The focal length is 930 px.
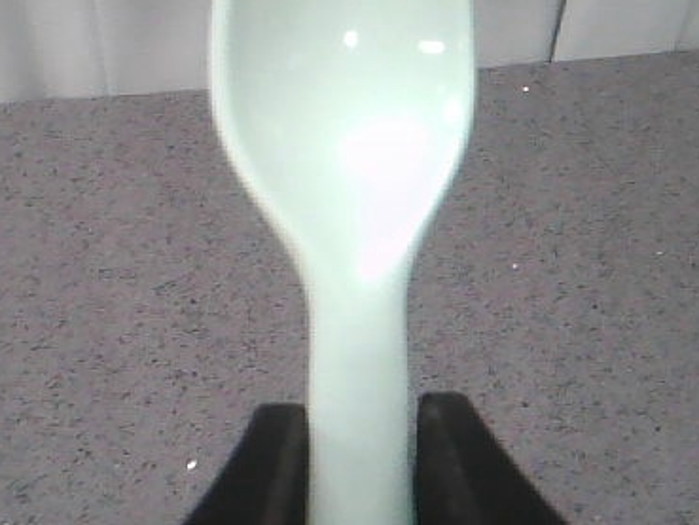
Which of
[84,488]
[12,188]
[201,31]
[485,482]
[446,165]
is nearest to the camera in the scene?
[485,482]

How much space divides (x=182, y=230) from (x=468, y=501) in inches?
19.38

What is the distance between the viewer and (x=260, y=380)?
499mm

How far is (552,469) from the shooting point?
470 millimetres

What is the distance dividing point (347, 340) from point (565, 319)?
43.3 cm

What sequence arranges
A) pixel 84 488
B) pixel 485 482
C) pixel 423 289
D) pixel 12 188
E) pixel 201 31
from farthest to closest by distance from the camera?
1. pixel 201 31
2. pixel 12 188
3. pixel 423 289
4. pixel 84 488
5. pixel 485 482

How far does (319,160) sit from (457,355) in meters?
0.384

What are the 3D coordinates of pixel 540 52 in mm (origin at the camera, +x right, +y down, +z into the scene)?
(144, -158, 695)

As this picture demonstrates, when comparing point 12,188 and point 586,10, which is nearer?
point 12,188

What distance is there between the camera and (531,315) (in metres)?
0.536

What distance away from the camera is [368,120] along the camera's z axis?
14.7 centimetres

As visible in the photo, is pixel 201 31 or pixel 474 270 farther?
pixel 201 31

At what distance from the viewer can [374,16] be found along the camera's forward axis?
0.498ft

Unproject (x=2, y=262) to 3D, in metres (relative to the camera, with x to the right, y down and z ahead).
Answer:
(-0.202, 0.000, 0.549)

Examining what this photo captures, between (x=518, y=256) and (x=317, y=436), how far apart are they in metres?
0.453

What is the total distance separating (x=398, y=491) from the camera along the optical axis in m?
0.121

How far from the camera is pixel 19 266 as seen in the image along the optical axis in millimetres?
547

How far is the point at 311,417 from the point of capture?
0.380ft

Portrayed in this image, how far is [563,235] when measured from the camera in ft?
1.899

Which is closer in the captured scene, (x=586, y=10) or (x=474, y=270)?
(x=474, y=270)

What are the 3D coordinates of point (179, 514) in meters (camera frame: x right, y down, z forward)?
(-0.080, 0.119, 0.447)

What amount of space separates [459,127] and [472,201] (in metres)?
0.454
